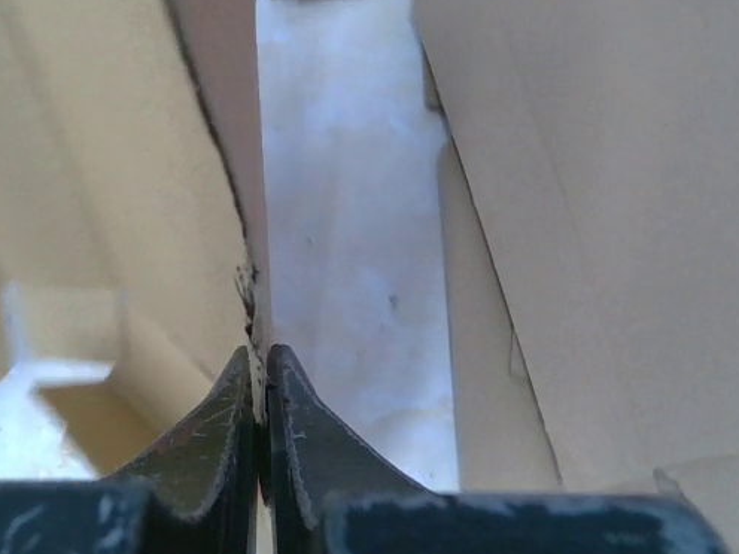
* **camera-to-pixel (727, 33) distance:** 9.6 in
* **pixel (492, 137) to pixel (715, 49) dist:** 3.2 in
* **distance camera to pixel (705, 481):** 9.0 in
